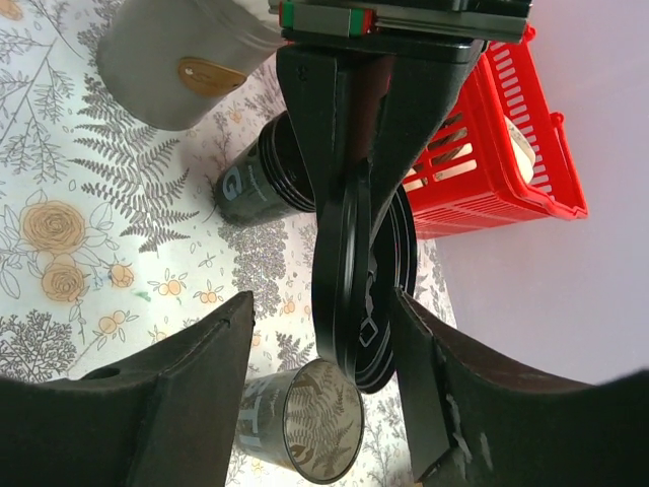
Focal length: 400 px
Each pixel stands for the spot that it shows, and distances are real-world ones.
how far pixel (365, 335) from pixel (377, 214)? Roughly 2.0in.
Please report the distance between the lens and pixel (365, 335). Roughly 6.5in.
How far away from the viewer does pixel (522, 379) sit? Roughly 2.7in.
